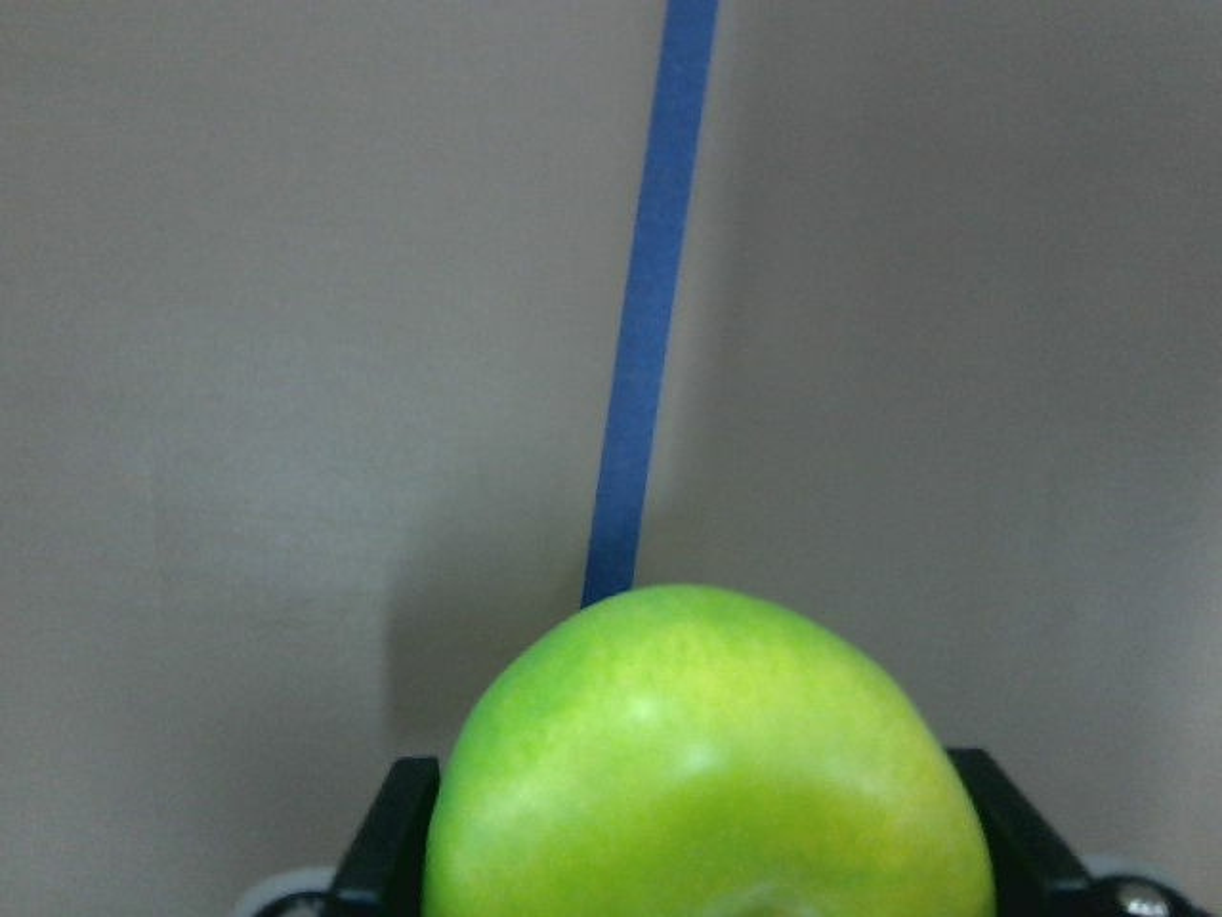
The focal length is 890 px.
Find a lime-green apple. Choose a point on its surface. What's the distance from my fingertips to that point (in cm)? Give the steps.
Where the fingertips would meet: at (684, 779), depth ≈ 16.0 cm
Lime-green apple: at (690, 753), depth ≈ 11.9 cm
Ahead = object depth - fingertip depth = 11.9 - 16.0 = -4.1 cm
Right of the fingertips ≈ -0.2 cm
Down from the fingertips ≈ -1.8 cm
Distance = √(ahead² + right² + down²) = √((-4.1)² + (-0.2)² + (-1.8)²) = 4.5 cm
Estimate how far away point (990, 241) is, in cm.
18.5
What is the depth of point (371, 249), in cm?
17.2
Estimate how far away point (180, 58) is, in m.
0.165
